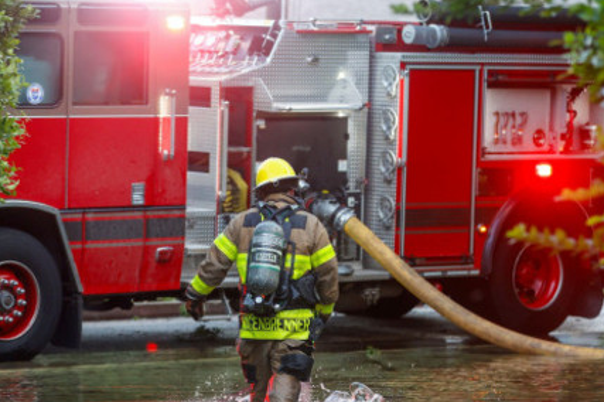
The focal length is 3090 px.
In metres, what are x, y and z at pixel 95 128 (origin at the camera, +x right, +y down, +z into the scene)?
(-1.50, -0.53, 22.51)

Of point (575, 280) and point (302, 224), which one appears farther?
point (575, 280)

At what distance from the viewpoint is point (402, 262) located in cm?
2484

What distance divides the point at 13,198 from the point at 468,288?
6.44 metres

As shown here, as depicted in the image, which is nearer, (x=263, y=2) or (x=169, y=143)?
(x=169, y=143)

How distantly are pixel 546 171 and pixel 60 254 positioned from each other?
568cm

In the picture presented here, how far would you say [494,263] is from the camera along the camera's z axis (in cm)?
2626

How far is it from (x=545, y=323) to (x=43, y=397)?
840 centimetres

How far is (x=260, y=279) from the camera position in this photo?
15.5 metres

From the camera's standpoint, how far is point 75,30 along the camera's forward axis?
22.4 meters

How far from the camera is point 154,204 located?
75.5 ft

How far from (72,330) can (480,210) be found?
498cm

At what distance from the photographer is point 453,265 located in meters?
25.9

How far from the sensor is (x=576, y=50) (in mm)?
9141

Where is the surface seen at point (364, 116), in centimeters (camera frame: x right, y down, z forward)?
(51, -70, 2552)

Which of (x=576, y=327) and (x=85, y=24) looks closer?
(x=85, y=24)

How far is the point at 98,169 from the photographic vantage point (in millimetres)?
22431

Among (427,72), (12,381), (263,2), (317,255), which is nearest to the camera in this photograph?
(317,255)

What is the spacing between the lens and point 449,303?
25.1 meters

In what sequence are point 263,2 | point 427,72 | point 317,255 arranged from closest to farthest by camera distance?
1. point 317,255
2. point 427,72
3. point 263,2

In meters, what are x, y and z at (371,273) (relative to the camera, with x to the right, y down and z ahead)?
(0.57, 0.60, 25.38)

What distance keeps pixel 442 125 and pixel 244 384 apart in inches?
209

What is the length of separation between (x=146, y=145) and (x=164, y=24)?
3.14 feet
